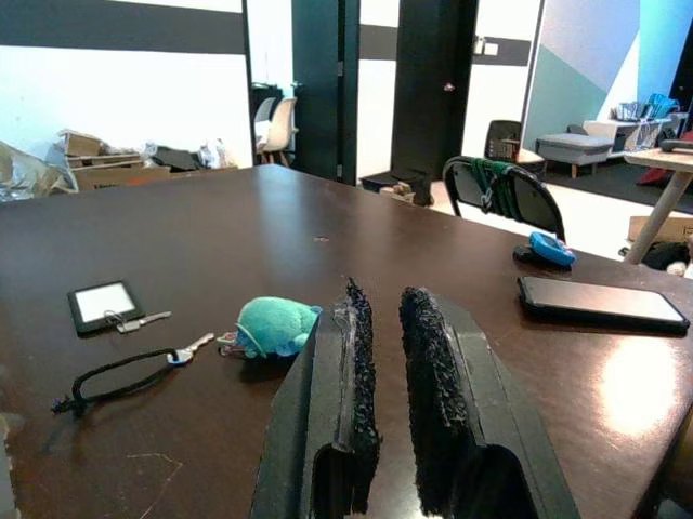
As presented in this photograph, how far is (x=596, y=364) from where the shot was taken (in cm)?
38.5

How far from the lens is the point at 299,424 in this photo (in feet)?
0.231

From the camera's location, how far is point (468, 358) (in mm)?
81

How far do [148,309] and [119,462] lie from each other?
21.0 centimetres

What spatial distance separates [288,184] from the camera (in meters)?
1.009

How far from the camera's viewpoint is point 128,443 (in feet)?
0.989

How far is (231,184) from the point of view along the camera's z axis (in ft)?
3.301

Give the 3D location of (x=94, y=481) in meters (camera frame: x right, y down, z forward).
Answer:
(-0.155, 0.141, 0.274)

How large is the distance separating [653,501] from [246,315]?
314mm

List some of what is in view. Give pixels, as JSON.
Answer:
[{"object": "black key cord", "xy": [114, 378]}]

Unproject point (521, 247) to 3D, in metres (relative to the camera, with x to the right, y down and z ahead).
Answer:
(0.249, -0.010, 0.628)

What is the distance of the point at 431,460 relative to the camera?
75 millimetres

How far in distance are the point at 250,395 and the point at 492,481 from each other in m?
0.304

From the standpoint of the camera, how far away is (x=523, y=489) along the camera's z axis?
0.206 ft

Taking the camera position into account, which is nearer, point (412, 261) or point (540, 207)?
point (412, 261)

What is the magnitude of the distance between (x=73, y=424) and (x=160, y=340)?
0.363ft

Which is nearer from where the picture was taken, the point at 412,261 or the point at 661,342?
the point at 661,342

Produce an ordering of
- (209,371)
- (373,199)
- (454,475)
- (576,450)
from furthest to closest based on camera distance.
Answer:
(373,199)
(209,371)
(576,450)
(454,475)
